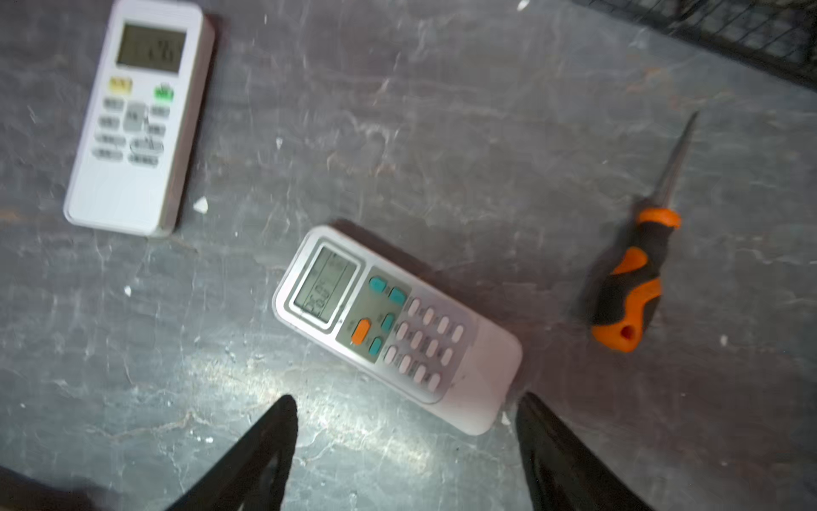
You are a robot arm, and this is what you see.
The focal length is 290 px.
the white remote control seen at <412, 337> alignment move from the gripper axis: Right 7 millimeters, down 25 millimeters
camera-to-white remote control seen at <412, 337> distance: 158 millimeters
